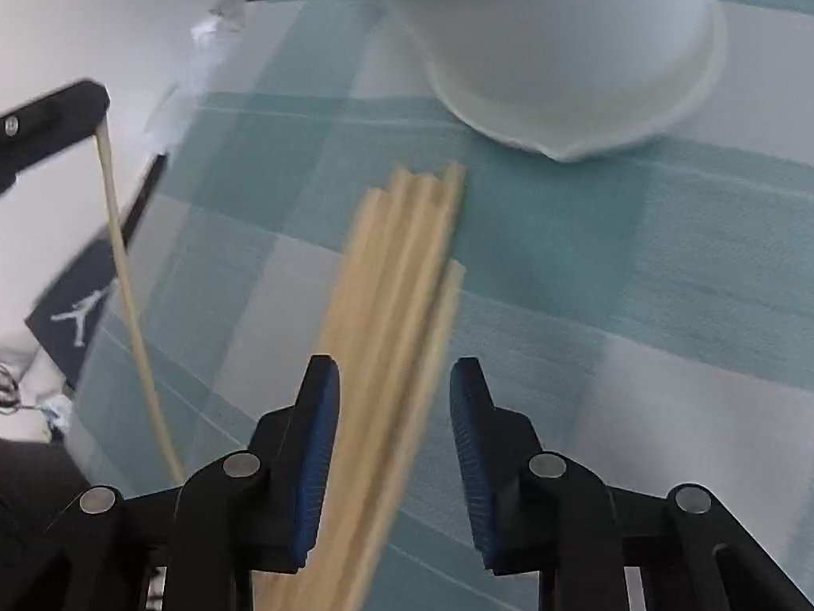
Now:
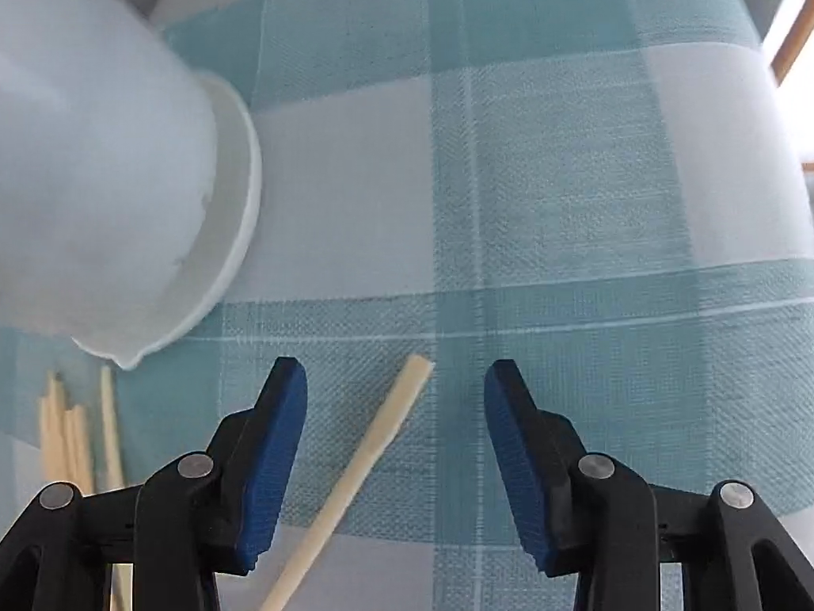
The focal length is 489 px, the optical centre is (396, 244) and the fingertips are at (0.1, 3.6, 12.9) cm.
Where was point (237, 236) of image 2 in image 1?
[698, 78]
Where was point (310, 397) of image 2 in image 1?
[747, 233]
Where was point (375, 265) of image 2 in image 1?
[813, 143]
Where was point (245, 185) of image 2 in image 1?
[712, 44]
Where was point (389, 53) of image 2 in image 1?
out of view
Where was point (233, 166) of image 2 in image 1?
[710, 23]
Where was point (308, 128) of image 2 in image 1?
[745, 24]
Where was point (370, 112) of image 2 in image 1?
[797, 30]
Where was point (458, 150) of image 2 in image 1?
out of view
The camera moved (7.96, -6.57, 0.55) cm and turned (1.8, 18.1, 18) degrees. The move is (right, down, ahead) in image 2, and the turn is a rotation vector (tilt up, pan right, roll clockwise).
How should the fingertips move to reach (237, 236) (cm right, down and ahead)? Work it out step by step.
Match in image 1: (698, 78)
Lens distortion: too large to triangulate
Depth by eye ≈ 14.2 cm
Right of the camera ≈ -4.8 cm
Down from the camera ≈ -0.2 cm
Offset = (right, down, depth) - fingertips = (-4.8, -0.2, 14.2) - (0.1, 3.6, 12.9) = (-4.9, -3.8, 1.3) cm
Between the fingers? no
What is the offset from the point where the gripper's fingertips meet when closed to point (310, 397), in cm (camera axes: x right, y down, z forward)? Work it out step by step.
Match in image 1: (747, 233)
Lens distortion: too large to triangulate
Depth by eye ≈ 13.1 cm
Right of the camera ≈ -2.4 cm
Down from the camera ≈ 4.3 cm
Offset = (right, down, depth) - fingertips = (-2.4, 4.3, 13.1) - (0.1, 3.6, 12.9) = (-2.5, 0.7, 0.2) cm
Between the fingers? maybe
